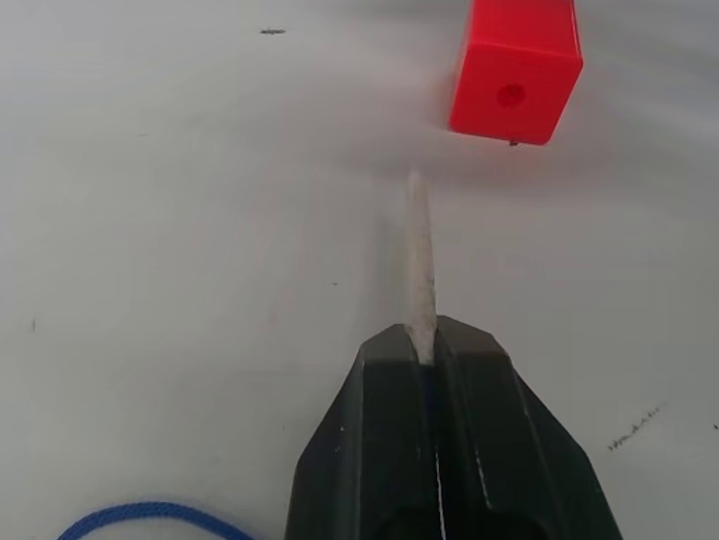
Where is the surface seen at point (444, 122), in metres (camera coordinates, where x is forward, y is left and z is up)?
(0.169, -0.026, 0.045)

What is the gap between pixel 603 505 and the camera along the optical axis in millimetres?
60

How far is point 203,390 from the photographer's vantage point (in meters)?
0.119

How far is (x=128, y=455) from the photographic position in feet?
0.367

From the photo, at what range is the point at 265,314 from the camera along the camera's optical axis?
128 mm

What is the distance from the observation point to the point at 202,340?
0.125 metres

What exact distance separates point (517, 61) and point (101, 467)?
136 millimetres

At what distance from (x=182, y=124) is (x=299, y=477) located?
0.420 ft

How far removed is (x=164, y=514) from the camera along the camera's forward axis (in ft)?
0.342

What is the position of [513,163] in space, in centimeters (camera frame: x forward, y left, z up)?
(16.1, -4.5, 3.1)

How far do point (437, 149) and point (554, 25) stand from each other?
44 millimetres

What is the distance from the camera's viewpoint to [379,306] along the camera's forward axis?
0.422 ft

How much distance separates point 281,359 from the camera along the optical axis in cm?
12.2

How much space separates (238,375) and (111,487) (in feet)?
0.108

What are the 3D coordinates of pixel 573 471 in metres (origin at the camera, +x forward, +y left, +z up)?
(0.062, -0.025, -0.024)

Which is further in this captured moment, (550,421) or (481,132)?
(481,132)

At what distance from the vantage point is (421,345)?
90 millimetres

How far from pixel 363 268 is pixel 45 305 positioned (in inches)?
3.00
